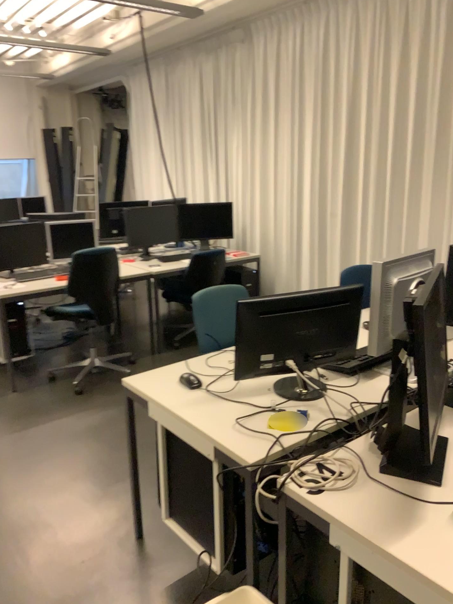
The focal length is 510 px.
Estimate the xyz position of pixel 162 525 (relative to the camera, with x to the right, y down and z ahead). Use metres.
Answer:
(-0.28, 0.98, 2.25)

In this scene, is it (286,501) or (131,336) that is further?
(131,336)

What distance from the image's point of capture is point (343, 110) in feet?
13.5

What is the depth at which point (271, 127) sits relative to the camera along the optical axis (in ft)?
15.4

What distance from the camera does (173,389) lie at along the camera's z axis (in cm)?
193

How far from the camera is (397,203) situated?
3869 mm

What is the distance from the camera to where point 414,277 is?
181 cm

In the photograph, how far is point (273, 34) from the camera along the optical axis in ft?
14.8

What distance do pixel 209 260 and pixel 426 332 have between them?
3486 millimetres

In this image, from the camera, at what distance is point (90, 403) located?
3487mm

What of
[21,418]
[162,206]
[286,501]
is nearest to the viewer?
[286,501]

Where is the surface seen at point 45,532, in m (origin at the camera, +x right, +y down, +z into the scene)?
(-0.79, 1.01, 2.24)

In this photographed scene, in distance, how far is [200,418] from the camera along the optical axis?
172 centimetres

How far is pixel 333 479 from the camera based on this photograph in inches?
53.0

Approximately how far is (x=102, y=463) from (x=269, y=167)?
317 centimetres

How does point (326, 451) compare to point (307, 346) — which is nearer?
point (326, 451)

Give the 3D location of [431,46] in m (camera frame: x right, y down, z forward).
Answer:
(1.40, -1.75, 3.46)

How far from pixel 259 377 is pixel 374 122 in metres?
2.76

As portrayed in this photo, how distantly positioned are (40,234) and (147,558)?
3.27 meters

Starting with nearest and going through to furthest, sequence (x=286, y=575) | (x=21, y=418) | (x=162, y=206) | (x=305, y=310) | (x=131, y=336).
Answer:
1. (x=286, y=575)
2. (x=305, y=310)
3. (x=21, y=418)
4. (x=131, y=336)
5. (x=162, y=206)

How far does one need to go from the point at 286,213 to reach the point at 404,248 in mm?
1295

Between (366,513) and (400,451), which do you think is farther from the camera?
(400,451)

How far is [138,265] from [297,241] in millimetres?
1517
